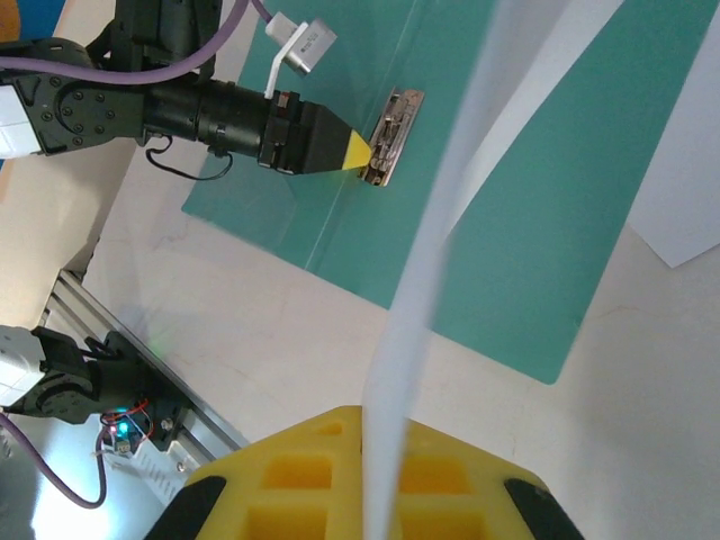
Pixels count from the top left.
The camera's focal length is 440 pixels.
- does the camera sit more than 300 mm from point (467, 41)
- yep
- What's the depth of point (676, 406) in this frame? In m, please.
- That's 0.277 m.
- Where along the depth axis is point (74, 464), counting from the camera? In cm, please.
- 61.8 cm, roughly.
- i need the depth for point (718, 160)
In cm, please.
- Approximately 28.9 cm.
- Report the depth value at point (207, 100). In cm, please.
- Estimated at 36.0 cm.
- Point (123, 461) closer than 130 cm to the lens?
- yep
